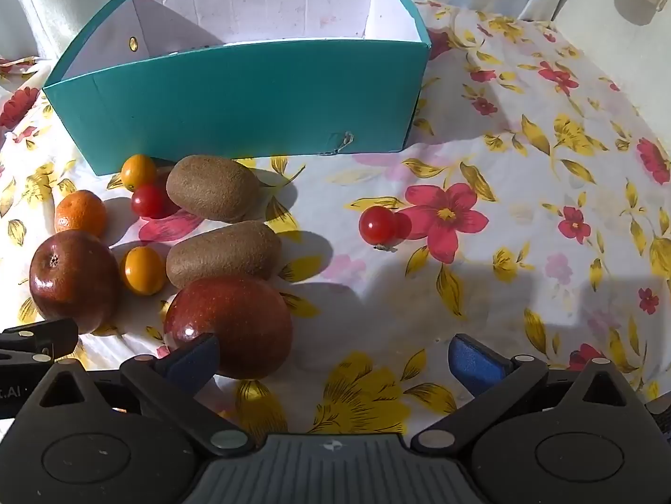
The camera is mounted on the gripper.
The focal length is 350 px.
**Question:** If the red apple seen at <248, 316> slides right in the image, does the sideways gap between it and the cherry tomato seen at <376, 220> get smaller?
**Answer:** yes

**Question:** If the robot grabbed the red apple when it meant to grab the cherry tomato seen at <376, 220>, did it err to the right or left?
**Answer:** left

